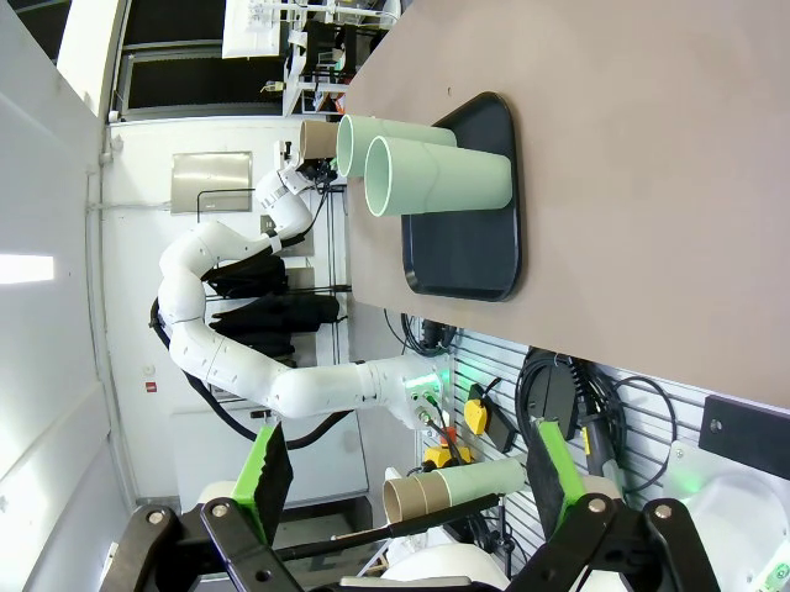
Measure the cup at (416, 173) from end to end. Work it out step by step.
Actual size ≈ 17.0 cm
Opposite edges: (364, 177), (509, 168)
Size in the image = sqrt((509 - 364)^2 + (177 - 168)^2) = 145 px
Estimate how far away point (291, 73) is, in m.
2.836
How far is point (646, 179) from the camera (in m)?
0.322
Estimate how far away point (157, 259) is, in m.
3.688
